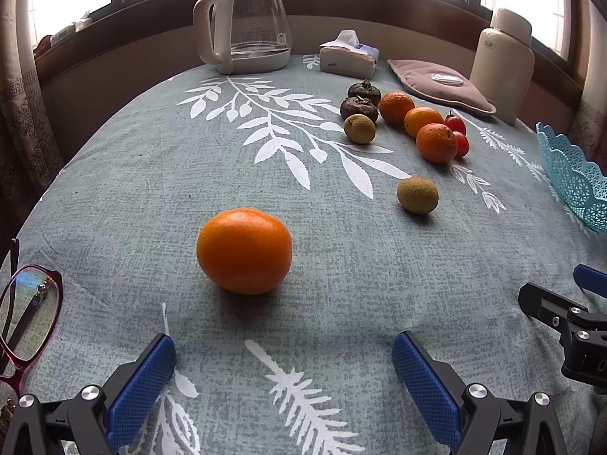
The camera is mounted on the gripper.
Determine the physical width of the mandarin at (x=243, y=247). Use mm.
40
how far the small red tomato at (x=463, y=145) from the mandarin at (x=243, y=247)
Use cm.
23.9
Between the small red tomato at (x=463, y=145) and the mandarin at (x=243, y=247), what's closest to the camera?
mandarin
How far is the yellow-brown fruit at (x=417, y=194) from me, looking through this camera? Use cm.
14.8
